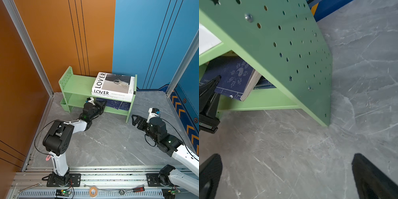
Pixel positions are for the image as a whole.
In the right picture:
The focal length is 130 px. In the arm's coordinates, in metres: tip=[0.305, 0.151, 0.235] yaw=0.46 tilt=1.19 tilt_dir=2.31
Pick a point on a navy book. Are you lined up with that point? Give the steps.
Navy book: pixel (236, 74)
Where the gripper would land if lowered straight down: (356, 177)
Error right in the image: about -0.136 m
Error up in the image: about 0.159 m
Image right, in the arm's axes = (cos(yaw), sin(yaw)) = (cos(0.46), sin(0.46)) = (0.896, 0.444)
Image up, in the arm's axes = (-sin(yaw), cos(yaw)) = (-0.444, 0.896)
Move = error right * image right + error up * image up = -0.136 * (0.896, 0.444) + 0.159 * (-0.444, 0.896) = (-0.192, 0.082) m
Goal = tip + move = (0.305, 0.151) + (-0.192, 0.082) = (0.113, 0.233) m
Distance to move = sqrt((-0.192)^2 + 0.082^2) = 0.209 m
Lined up (within 0.02 m)? 0.209 >= 0.02, so no
